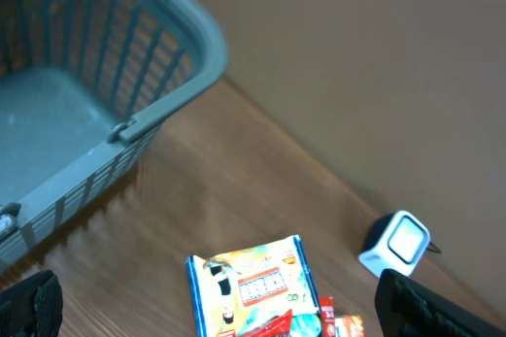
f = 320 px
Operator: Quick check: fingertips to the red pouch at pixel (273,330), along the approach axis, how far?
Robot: ~23.4cm
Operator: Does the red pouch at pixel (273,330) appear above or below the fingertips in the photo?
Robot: Below
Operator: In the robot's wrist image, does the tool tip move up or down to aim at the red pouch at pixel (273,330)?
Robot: Down
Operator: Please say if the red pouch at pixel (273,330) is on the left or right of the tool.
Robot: Right
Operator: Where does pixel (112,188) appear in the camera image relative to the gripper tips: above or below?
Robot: Above
